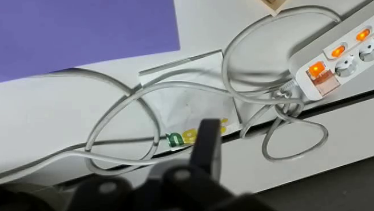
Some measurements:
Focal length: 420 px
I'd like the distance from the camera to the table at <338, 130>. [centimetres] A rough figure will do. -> Approx. 74 centimetres.
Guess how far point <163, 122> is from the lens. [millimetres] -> Approx. 672 millimetres.
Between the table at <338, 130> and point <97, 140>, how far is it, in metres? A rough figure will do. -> Approx. 0.42 metres.
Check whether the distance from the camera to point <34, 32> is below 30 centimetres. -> Nope.
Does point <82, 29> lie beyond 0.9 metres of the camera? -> Nope.
